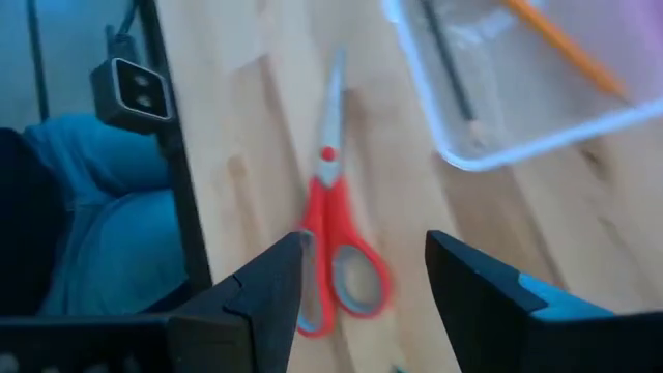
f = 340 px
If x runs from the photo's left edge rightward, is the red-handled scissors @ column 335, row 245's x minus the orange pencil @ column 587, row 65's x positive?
no
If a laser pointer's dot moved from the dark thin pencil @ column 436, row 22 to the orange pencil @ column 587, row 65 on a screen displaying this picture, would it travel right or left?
right
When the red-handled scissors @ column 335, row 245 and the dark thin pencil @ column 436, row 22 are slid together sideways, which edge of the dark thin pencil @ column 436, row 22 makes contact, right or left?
left
